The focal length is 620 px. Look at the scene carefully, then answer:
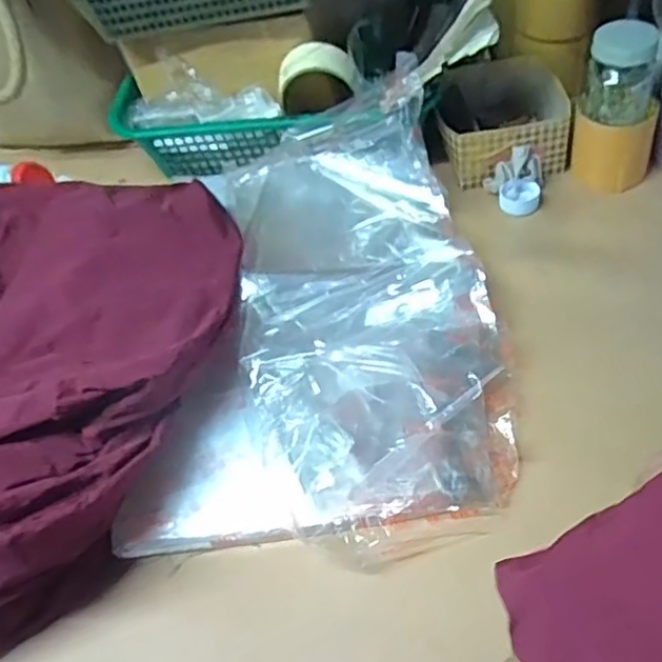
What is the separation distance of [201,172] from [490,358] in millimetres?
424

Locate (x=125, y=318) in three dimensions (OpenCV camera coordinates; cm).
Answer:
(-15.5, -0.5, 53.5)

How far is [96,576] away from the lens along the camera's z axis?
47.4 centimetres

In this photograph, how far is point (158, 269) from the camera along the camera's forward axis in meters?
0.57

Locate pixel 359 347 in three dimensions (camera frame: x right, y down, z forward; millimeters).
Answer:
(26, 16, 527)

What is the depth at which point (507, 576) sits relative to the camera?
24.0 centimetres

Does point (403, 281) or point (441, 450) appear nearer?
point (441, 450)

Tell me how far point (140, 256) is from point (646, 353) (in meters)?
0.45

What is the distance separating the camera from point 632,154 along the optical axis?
665 mm

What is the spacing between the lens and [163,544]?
0.47 metres

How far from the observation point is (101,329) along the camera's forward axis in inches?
20.99

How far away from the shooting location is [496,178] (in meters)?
0.68

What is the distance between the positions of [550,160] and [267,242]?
1.038ft

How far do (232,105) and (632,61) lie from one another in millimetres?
410

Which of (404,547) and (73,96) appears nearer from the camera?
(404,547)

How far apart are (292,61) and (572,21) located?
0.31m

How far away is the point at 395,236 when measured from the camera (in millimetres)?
616

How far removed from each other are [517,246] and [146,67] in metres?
0.43

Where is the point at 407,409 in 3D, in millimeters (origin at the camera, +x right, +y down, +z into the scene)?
(60, 61, 471)

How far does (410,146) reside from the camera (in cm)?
64.6

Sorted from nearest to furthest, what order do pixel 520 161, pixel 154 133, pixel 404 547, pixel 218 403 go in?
pixel 404 547
pixel 218 403
pixel 520 161
pixel 154 133

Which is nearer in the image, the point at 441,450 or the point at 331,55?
the point at 441,450

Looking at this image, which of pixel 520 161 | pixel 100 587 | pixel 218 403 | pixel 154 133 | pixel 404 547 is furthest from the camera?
pixel 154 133
